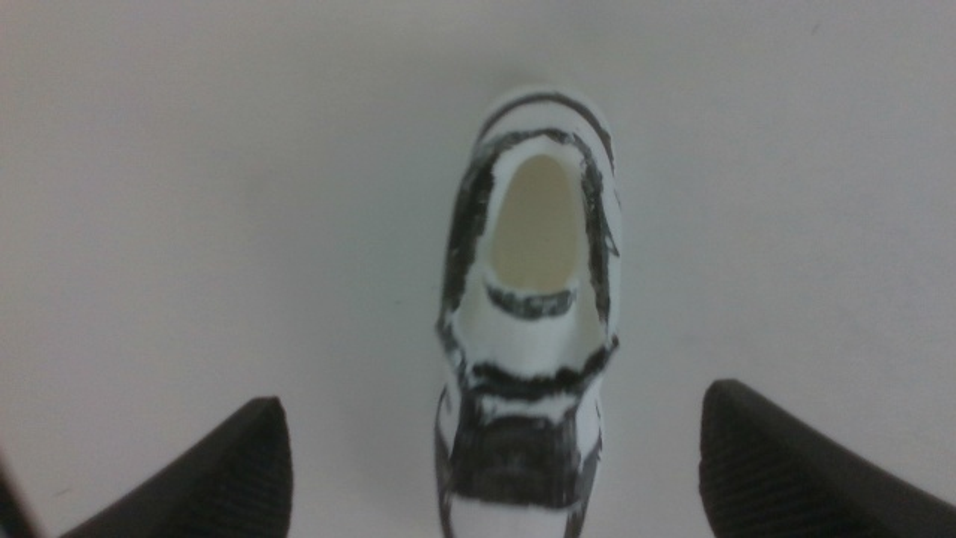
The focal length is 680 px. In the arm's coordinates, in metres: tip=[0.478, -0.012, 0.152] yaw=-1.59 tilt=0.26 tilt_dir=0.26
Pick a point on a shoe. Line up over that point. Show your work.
Shoe: at (526, 322)
Where the gripper would land: (510, 358)
Offset right in the image ≈ 0.005 m
Offset up in the image ≈ 0.009 m
Image right, in the arm's axes = (cos(yaw), sin(yaw)) = (cos(-1.59), sin(-1.59)) = (-0.019, -1.000)
Image up, in the arm's axes = (-sin(yaw), cos(yaw)) = (1.000, -0.019)
Move = offset right * image right + offset up * image up = 0.005 * (-0.019, -1.000) + 0.009 * (1.000, -0.019) = (0.009, -0.005) m
Target = tip + move = (0.478, -0.012) + (0.009, -0.005) = (0.487, -0.017) m
Distance to move = sqrt(0.009^2 + (-0.005)^2) = 0.010 m
Lined up to begin with (within 0.02 m)? 0.010 < 0.02, so yes
